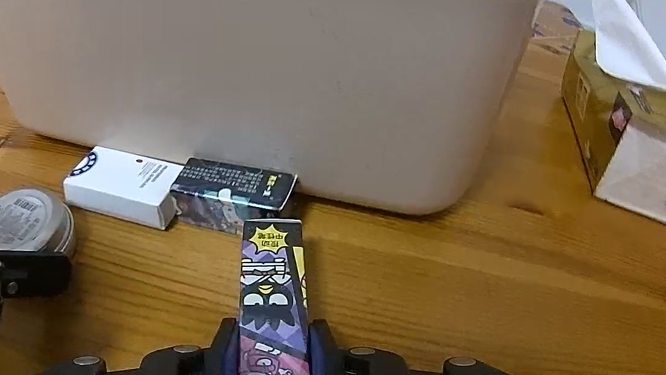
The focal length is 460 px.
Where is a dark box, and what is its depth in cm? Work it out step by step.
Position in the image: (217, 195)
Edges: (170, 188), (290, 208)
Size in pixels = √((290 - 170)² + (208 - 188)²) = 122 px
True size ≈ 5.3 cm
Depth = focal length · true size / size in pixels = 460 · 5.3 / 122 = 20.0 cm
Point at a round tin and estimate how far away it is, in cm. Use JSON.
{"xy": [27, 219], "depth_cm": 18.4}
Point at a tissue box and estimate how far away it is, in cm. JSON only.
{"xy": [115, 184], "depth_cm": 21.0}
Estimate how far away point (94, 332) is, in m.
0.174
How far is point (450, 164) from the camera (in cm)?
18.0
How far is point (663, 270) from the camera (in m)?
0.191
